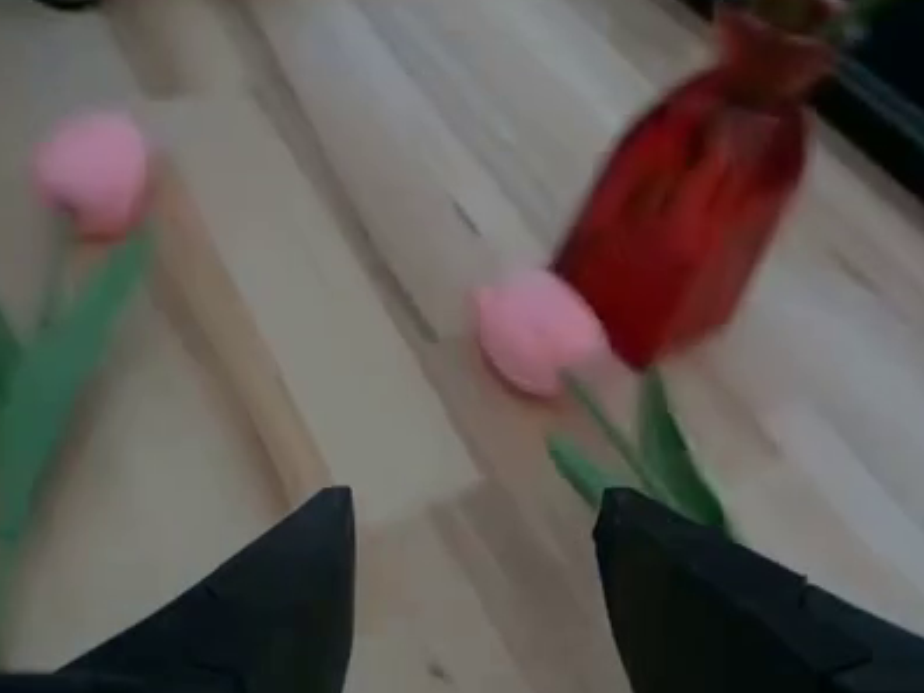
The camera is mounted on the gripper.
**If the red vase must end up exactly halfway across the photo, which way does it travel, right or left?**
left

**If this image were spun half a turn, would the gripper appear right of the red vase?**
yes

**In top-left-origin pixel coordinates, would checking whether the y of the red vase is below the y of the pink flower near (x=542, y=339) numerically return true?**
yes

